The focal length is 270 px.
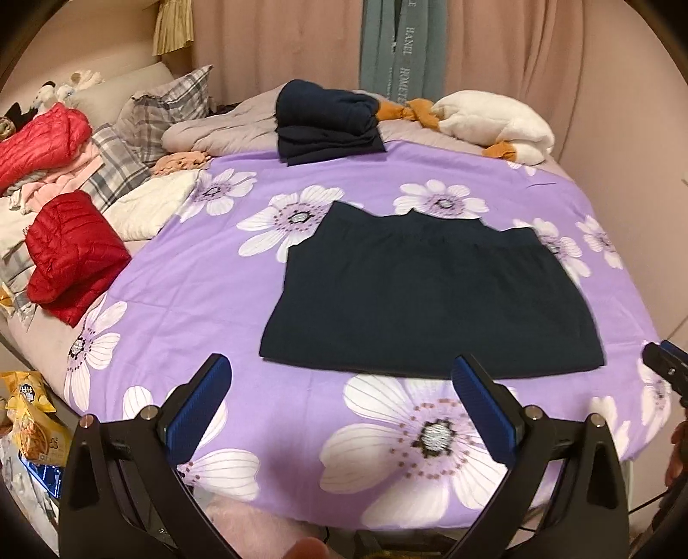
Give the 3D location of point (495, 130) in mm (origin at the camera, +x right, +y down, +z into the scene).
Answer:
(501, -498, 664)

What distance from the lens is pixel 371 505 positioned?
19.4cm

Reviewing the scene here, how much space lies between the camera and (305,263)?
1.270ft

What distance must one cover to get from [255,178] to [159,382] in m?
0.534

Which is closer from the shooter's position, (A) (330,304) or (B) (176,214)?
(A) (330,304)

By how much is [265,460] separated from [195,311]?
23.5 cm

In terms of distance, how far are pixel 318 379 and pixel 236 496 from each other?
0.172 metres

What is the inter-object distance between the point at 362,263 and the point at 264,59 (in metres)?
1.370

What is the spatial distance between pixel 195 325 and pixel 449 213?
52.8cm

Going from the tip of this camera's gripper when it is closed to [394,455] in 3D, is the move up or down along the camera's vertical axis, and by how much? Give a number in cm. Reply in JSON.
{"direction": "down", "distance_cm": 14.6}

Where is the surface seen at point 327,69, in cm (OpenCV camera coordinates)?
(-8.4, -108.7, 104.2)

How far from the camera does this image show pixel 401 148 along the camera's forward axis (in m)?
0.676

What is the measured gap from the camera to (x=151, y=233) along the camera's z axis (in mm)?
455

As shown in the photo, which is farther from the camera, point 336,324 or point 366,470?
point 336,324

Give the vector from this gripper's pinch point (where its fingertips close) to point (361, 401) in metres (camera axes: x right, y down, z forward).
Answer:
(0.020, 0.098, 0.139)

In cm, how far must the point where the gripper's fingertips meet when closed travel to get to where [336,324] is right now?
20.2

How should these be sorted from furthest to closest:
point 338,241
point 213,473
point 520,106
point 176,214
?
point 520,106 → point 176,214 → point 338,241 → point 213,473

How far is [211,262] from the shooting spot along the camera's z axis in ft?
1.366

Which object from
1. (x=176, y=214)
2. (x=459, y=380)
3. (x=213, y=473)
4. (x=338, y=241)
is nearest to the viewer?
(x=459, y=380)

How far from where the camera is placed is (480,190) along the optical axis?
0.623 meters

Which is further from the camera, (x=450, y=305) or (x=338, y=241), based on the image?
(x=338, y=241)

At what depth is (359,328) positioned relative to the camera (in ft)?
1.080

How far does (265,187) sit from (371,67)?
101.0 centimetres

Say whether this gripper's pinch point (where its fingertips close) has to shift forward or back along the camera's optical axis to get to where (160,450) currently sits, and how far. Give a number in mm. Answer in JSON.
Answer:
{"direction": "back", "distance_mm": 83}

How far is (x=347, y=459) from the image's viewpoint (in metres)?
0.225

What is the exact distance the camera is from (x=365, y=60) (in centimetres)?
98.6

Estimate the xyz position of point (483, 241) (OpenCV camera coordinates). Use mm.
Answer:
(258, -73, 436)
